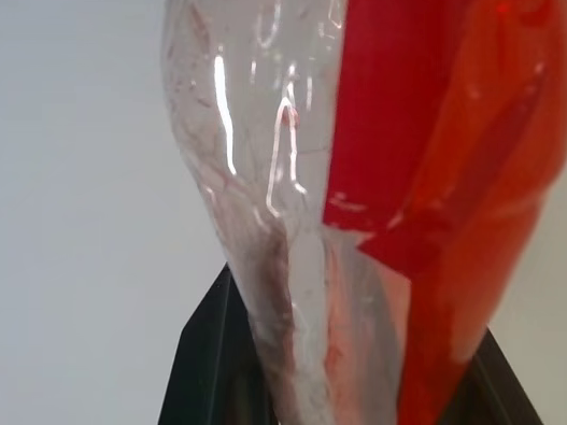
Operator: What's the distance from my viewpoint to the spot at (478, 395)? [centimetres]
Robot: I'd estimate 6.7 cm.
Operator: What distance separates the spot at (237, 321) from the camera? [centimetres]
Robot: About 7.1 cm.
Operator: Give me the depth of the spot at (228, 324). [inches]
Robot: That's 2.8 in.
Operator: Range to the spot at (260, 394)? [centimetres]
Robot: 6.8 cm, roughly.
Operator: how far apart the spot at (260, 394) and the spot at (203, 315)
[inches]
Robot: ~0.6 in
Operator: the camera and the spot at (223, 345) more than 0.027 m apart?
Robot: Yes
